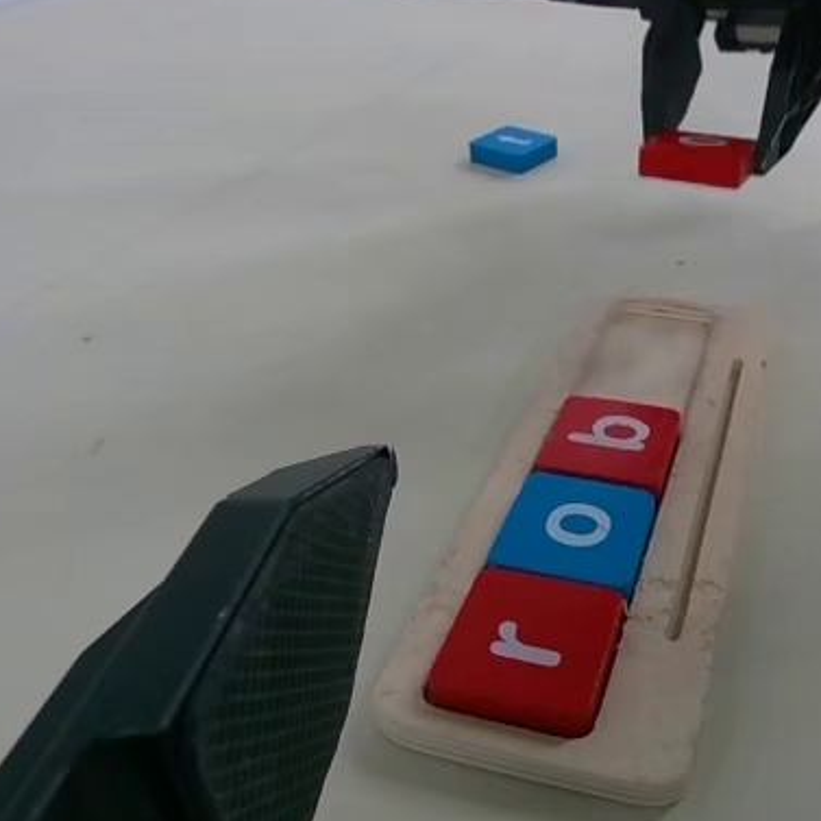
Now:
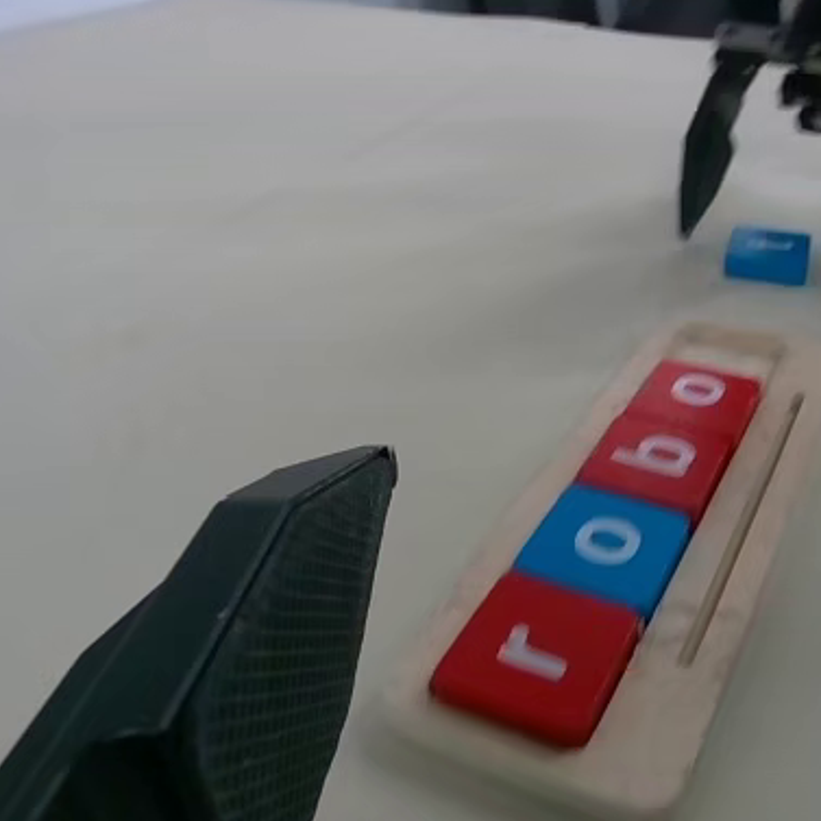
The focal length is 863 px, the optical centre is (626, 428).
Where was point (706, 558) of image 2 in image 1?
[673, 537]
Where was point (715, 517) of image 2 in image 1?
[681, 495]
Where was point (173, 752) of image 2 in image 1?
on the gripper
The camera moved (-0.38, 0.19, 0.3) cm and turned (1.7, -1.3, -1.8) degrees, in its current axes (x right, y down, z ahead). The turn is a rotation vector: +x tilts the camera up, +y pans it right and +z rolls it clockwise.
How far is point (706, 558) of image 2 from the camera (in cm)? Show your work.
Match in image 1: (673, 537)
Lens distortion: small
Corrected for the turn = (673, 537) rotated by (-1.7, 1.3, 1.8) degrees = (689, 565)
Disparity in x = 689 − 706 = -17 px
Pixels from centre = 689 − 626 = 63 px
Depth = (focal length × move right − pixels from centre × move ahead) / disparity = (863 × (-0.38) − 63 × 0.3) / (-17) = (-327.94 − 18.9) / (-17) = -346.84 / (-17) = 20.4 cm
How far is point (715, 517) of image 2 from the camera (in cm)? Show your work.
Match in image 1: (681, 495)
Lens distortion: small
Corrected for the turn = (681, 495) rotated by (-1.7, 1.3, 1.8) degrees = (698, 523)
Disparity in x = 698 − 715 = -17 px
Pixels from centre = 698 − 626 = 72 px
Depth = (focal length × move right − pixels from centre × move ahead) / disparity = (863 × (-0.38) − 72 × 0.3) / (-17) = (-327.94 − 21.6) / (-17) = -349.54 / (-17) = 20.6 cm
